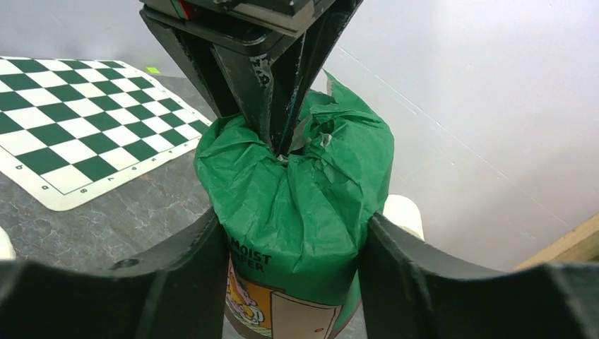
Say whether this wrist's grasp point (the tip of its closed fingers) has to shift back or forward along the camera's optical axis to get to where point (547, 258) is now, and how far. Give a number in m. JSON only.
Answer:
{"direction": "forward", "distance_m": 0.178}

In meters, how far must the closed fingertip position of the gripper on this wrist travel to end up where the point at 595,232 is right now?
0.34

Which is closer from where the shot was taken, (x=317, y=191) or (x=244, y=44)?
(x=244, y=44)

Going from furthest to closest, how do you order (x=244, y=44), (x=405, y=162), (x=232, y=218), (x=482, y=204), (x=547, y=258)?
(x=405, y=162) > (x=482, y=204) > (x=547, y=258) > (x=232, y=218) > (x=244, y=44)

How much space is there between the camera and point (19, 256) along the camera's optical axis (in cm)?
27.5

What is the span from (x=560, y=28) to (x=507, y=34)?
0.07 metres

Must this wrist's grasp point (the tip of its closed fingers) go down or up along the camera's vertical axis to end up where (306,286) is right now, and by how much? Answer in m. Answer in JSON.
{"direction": "down", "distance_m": 0.025}

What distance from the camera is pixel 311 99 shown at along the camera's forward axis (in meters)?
0.16

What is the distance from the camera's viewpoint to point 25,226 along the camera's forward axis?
29.6cm

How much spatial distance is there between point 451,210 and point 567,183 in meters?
0.18

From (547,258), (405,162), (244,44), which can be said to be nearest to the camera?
(244,44)

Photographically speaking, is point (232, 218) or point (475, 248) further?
point (475, 248)

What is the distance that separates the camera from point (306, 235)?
10.6cm

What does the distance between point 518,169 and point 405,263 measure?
56.7cm

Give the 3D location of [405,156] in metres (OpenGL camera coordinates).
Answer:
(0.217, 0.029, -0.617)

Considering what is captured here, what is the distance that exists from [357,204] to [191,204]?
1.175 ft

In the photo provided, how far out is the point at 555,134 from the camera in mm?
485

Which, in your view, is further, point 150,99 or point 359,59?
point 359,59

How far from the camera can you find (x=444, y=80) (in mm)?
558

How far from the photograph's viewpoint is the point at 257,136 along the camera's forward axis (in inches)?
5.32

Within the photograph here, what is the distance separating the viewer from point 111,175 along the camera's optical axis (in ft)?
1.28

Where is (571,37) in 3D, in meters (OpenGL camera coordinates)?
(0.415, 0.203, -0.459)

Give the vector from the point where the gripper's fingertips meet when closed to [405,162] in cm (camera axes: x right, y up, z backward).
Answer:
(21.9, 3.5, -47.0)

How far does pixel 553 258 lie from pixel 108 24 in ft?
2.58

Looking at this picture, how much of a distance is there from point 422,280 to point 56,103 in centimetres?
53.9

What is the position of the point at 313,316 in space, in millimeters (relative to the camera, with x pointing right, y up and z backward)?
(6, -58, -122)

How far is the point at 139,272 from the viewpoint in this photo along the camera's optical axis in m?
0.06
